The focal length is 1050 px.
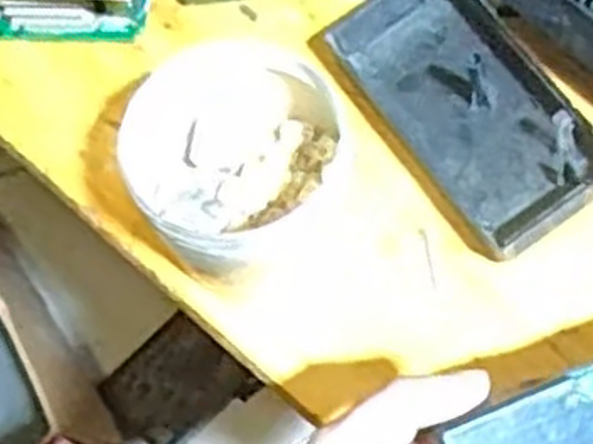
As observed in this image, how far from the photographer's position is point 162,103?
417 millimetres

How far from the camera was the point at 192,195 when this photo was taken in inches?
16.82

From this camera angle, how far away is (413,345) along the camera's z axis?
1.382 feet

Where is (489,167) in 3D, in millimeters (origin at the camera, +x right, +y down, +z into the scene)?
(82, -23, 440)

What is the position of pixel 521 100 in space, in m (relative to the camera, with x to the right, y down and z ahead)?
(0.097, -0.053, 0.447)

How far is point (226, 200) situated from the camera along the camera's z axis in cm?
43.4

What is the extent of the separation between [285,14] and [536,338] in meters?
0.190

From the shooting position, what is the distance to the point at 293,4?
19.46 inches

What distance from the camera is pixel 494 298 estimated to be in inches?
16.48

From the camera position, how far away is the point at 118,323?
1.103 meters

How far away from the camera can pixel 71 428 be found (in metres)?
0.831

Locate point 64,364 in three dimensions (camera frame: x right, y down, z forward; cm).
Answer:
(-17.5, 11.3, 86.6)

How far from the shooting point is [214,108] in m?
0.447
